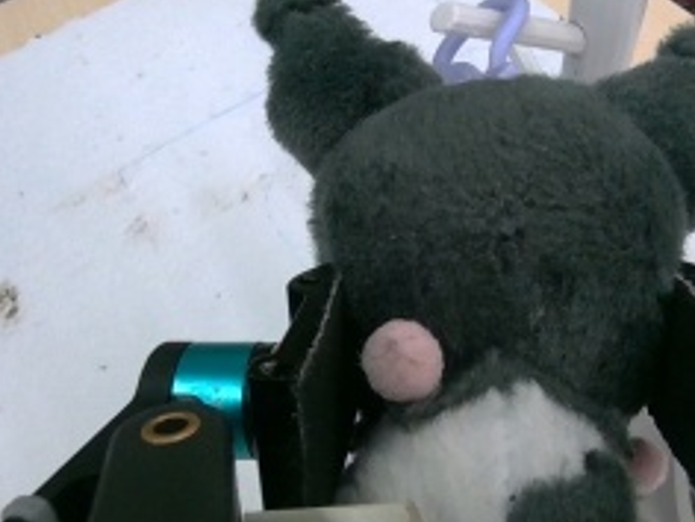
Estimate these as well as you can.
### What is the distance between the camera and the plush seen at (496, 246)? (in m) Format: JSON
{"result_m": 0.084}

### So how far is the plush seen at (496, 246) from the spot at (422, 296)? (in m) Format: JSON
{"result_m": 0.012}

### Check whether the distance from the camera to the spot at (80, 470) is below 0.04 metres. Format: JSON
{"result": false}

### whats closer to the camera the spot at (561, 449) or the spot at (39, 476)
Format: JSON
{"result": "spot at (561, 449)"}

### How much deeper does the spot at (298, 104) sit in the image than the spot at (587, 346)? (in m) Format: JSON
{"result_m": 0.030}

